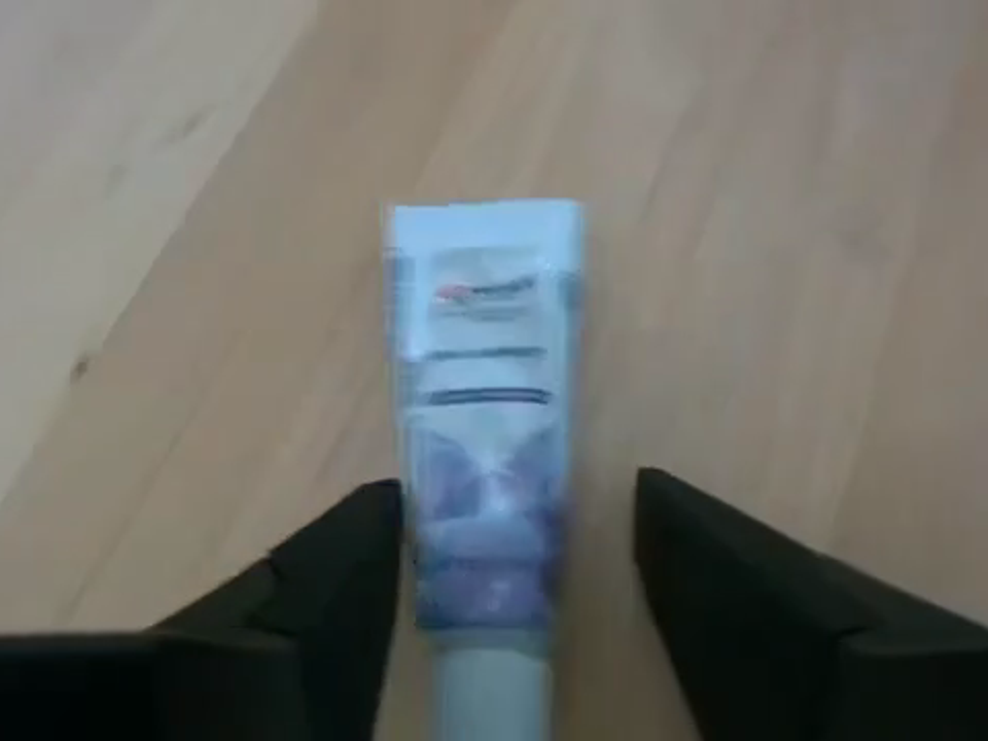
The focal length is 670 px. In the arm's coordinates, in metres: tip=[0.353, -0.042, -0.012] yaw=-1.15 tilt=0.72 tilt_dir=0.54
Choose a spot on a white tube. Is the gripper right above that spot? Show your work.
White tube: at (482, 392)
Where the gripper would land: (515, 494)
Gap right in the picture ≈ -0.004 m
Gap up in the picture ≈ 0.011 m
Picture right, in the arm's axes = (cos(yaw), sin(yaw)) = (cos(-1.15), sin(-1.15)) = (0.408, -0.913)
Picture up, in the arm's axes = (-sin(yaw), cos(yaw)) = (0.913, 0.408)
Move = gap right × picture right + gap up × picture up = -0.004 × (0.408, -0.913) + 0.011 × (0.913, 0.408) = (0.008, 0.008) m
Target = tip + move = (0.353, -0.042) + (0.008, 0.008) = (0.361, -0.034) m
Length of the move = √(0.008² + 0.008²) = 0.011 m
Lined up (within 0.02 m)? 0.011 < 0.02, so yes
